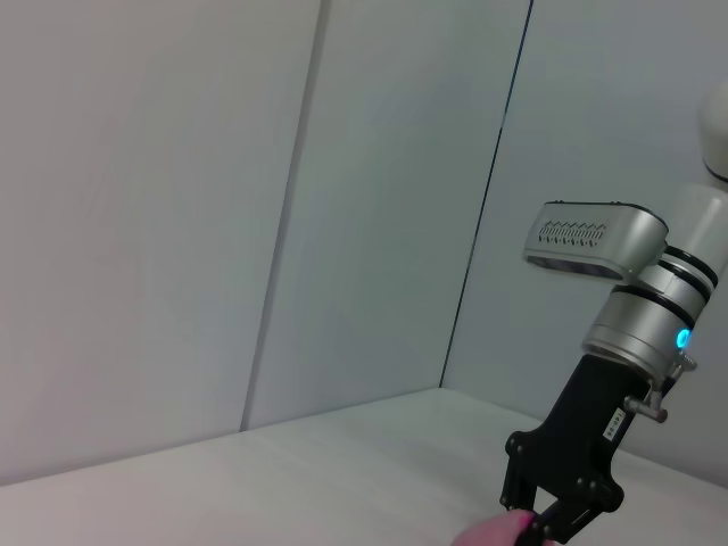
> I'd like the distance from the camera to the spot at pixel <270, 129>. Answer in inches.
23.2
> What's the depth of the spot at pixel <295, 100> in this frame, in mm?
606
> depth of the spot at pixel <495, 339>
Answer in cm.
94.8
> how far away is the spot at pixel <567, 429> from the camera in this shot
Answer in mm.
447
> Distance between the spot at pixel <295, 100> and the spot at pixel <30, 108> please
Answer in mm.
238
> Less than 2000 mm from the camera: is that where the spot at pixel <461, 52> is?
yes
